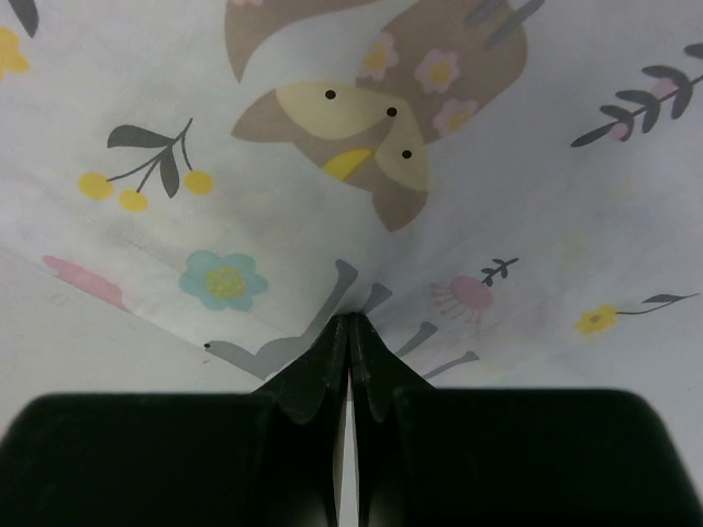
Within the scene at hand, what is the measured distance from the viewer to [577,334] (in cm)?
15.4

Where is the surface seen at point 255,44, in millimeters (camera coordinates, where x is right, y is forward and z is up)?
(-20, 91, 46)

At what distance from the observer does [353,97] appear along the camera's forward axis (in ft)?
0.323

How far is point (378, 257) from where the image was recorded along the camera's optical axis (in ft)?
0.417

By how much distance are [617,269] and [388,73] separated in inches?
3.75

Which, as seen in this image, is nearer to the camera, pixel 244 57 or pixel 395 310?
pixel 244 57

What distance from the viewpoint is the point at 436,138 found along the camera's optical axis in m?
0.104

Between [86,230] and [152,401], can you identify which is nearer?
[152,401]

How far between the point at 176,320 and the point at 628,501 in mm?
141

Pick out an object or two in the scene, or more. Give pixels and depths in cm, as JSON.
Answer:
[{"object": "cloth", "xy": [439, 165], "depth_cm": 10.9}]

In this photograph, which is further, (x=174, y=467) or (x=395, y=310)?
(x=395, y=310)

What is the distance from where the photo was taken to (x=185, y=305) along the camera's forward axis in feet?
0.463

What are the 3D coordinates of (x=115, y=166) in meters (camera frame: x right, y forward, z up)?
(-0.060, 0.111, 0.025)

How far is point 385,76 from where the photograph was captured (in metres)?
0.095

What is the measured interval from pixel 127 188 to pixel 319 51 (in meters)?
0.063

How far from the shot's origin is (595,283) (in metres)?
0.137

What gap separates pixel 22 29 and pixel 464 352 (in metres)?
0.156

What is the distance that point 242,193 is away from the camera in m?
0.114
